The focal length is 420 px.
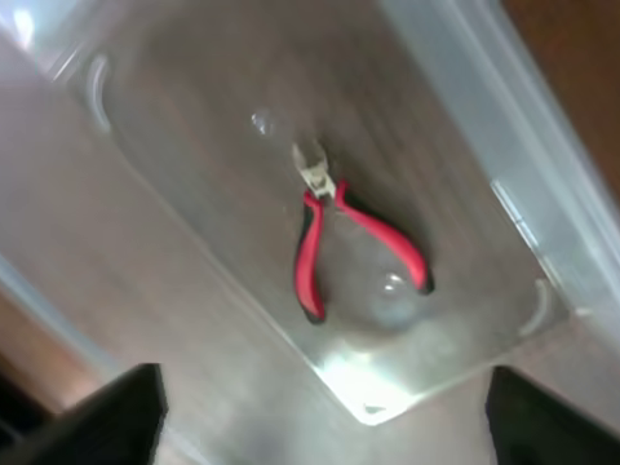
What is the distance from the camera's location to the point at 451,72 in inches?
8.27

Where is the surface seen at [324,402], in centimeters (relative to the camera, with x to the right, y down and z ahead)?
(1.1, 12.0, 29.6)

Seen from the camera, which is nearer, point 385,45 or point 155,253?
point 385,45

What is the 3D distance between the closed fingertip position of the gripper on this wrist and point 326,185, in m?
0.155

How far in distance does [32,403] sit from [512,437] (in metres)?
0.367

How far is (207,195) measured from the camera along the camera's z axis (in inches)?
9.75

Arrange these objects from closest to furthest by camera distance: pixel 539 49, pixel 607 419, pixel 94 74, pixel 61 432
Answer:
pixel 61 432 < pixel 539 49 < pixel 94 74 < pixel 607 419

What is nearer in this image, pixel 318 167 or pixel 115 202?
pixel 318 167

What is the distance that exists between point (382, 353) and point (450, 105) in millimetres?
160

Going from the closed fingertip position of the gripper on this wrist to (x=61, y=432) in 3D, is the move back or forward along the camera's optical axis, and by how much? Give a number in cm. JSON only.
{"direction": "back", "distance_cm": 3.1}

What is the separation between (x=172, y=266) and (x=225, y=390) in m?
0.101

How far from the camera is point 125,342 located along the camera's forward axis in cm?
29.6

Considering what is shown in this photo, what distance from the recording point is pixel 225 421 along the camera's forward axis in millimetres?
313

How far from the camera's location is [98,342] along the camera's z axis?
0.298 m

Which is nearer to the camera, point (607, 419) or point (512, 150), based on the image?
point (512, 150)

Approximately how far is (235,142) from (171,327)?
0.136 meters

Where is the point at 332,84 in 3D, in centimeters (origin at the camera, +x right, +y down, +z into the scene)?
(1.2, -7.7, 21.8)

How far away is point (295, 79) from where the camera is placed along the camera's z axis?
0.218 m

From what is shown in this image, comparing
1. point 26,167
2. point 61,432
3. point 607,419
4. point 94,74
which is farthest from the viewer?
point 607,419

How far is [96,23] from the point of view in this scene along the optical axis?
0.717 feet

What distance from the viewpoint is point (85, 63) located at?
0.227 metres

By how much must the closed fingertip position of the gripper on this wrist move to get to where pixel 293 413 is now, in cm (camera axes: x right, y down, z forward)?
(-1.4, 9.7, 20.8)

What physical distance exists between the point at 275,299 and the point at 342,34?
0.159m

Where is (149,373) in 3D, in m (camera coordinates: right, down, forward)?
(-0.034, 0.030, 0.090)

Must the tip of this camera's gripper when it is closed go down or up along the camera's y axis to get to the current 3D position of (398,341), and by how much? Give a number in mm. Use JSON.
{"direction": "down", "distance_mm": 36}

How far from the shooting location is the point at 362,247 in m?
0.249

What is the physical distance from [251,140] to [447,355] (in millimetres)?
184
